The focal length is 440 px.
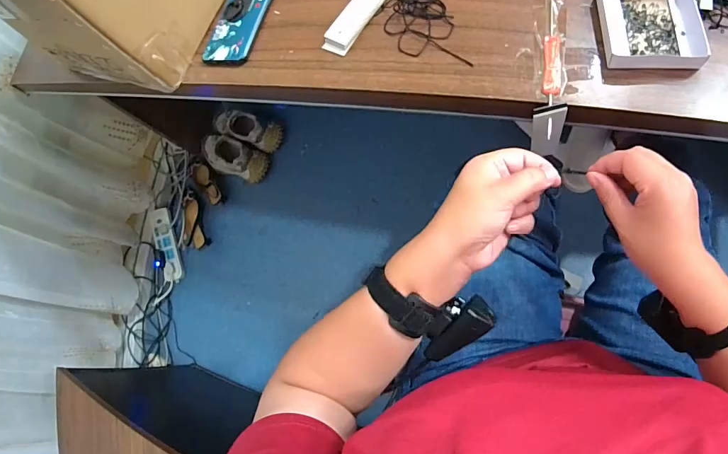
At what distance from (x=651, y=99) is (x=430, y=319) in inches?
11.26

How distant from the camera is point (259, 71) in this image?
1.546ft

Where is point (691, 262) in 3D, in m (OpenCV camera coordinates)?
(0.238, 0.038, 0.259)

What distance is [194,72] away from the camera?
517mm

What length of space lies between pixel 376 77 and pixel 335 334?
9.73 inches

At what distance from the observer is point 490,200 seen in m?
0.310

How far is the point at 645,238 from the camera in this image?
270 mm

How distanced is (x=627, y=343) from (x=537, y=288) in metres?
0.134

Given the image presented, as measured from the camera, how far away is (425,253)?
0.331m

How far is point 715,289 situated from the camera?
25.7cm

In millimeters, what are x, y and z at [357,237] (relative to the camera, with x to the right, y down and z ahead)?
(-17, 30, 1219)

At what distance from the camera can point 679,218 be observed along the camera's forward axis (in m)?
0.255

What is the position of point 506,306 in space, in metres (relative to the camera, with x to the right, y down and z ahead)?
(0.165, 0.099, 0.498)

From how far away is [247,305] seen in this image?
128.8cm

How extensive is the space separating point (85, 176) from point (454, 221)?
3.841 ft

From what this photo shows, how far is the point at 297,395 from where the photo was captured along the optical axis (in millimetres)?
354
